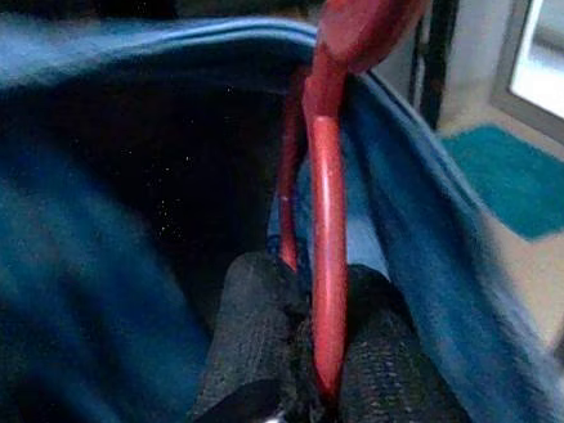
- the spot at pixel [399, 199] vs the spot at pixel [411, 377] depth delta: 41 millimeters
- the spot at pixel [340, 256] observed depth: 71 millimeters
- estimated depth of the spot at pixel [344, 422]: 61 millimeters
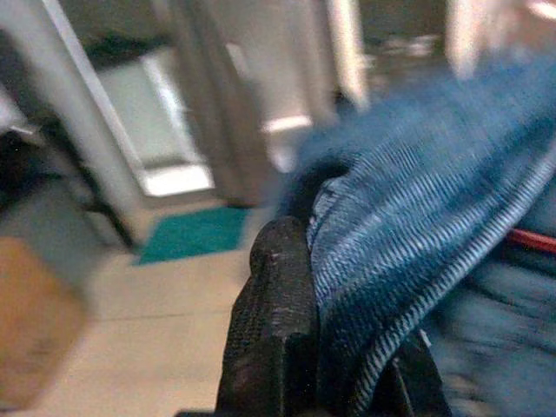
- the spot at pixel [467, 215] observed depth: 66 millimeters
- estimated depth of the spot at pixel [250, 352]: 57 millimeters
